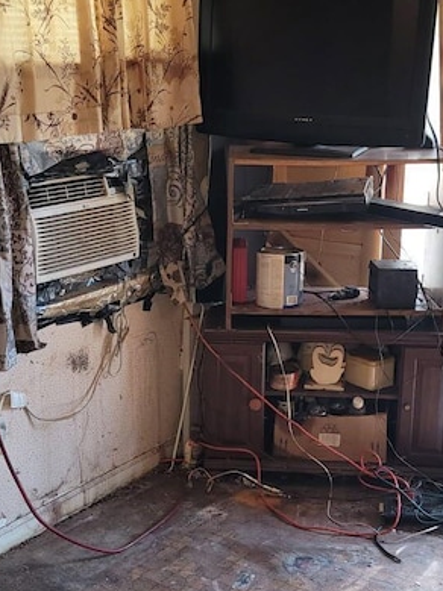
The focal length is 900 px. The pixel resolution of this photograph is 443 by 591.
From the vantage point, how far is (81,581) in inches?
110

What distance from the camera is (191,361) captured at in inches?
140

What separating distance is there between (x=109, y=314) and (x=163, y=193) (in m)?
0.50

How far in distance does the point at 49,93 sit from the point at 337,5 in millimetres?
1099

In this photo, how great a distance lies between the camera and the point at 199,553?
117 inches

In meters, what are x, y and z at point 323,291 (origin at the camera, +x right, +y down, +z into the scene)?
(0.40, -0.01, 3.53)

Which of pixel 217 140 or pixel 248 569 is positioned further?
pixel 217 140

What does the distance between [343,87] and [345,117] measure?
11cm

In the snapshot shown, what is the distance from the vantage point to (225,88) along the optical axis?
3.29m

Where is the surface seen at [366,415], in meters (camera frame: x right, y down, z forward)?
(0.54, 0.45, 3.42)

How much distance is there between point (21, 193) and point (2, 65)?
1.23 ft

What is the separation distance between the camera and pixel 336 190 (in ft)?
11.0

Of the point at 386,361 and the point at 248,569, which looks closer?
the point at 248,569

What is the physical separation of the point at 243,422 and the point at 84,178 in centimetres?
115

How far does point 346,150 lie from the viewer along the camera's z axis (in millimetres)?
3299

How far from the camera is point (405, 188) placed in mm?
3658

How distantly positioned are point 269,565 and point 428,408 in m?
0.89

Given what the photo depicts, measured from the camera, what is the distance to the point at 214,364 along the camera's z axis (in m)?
3.46

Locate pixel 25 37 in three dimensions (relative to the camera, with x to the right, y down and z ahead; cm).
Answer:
(-57, -75, 259)

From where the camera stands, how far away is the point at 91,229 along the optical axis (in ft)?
9.87
